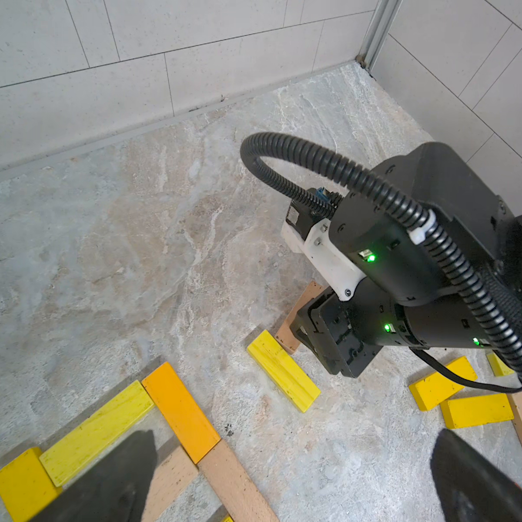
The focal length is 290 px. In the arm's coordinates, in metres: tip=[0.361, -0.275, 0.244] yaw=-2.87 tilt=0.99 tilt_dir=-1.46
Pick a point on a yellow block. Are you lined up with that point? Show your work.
Yellow block: pixel (66, 459)
Spot straight below the gripper: (240, 441)
Offset right in the picture ≈ -0.146 m
Offset up in the picture ≈ -0.013 m
Picture right, in the arm's axes = (cos(yaw), sin(yaw)) = (cos(-2.87), sin(-2.87)) = (-0.963, -0.268)
Picture up, in the arm's axes = (-sin(yaw), cos(yaw)) = (0.268, -0.963)
Move = offset right × picture right + offset up × picture up = -0.146 × (-0.963, -0.268) + (-0.013) × (0.268, -0.963) = (0.137, 0.052) m
Target = tip + move = (0.361, -0.275) + (0.137, 0.052) = (0.498, -0.223) m
Distance to move = √(0.137² + 0.052²) = 0.147 m
Lined up (within 0.02 m)? 0.147 ≥ 0.02, so no
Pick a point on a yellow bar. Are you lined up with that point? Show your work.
Yellow bar: pixel (22, 483)
Spot straight below the gripper: (240, 441)
Offset right in the picture ≈ -0.173 m
Offset up in the picture ≈ -0.029 m
Picture right, in the arm's axes = (cos(yaw), sin(yaw)) = (cos(-2.87), sin(-2.87)) = (-0.963, -0.268)
Picture up, in the arm's axes = (-sin(yaw), cos(yaw)) = (0.268, -0.963)
Move = offset right × picture right + offset up × picture up = -0.173 × (-0.963, -0.268) + (-0.029) × (0.268, -0.963) = (0.159, 0.074) m
Target = tip + move = (0.361, -0.275) + (0.159, 0.074) = (0.520, -0.201) m
Distance to move = √(0.159² + 0.074²) = 0.175 m
Lined up (within 0.02 m)? 0.175 ≥ 0.02, so no
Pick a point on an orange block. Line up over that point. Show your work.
Orange block: pixel (196, 433)
Spot straight below the gripper: (240, 441)
Offset right in the picture ≈ -0.042 m
Offset up in the picture ≈ 0.005 m
Picture right, in the arm's axes = (cos(yaw), sin(yaw)) = (cos(-2.87), sin(-2.87)) = (-0.963, -0.268)
Picture up, in the arm's axes = (-sin(yaw), cos(yaw)) = (0.268, -0.963)
Move = offset right × picture right + offset up × picture up = -0.042 × (-0.963, -0.268) + 0.005 × (0.268, -0.963) = (0.042, 0.006) m
Target = tip + move = (0.361, -0.275) + (0.042, 0.006) = (0.403, -0.269) m
Distance to move = √(0.042² + 0.006²) = 0.042 m
Lined up before the move (within 0.02 m)? 0.042 ≥ 0.02, so no
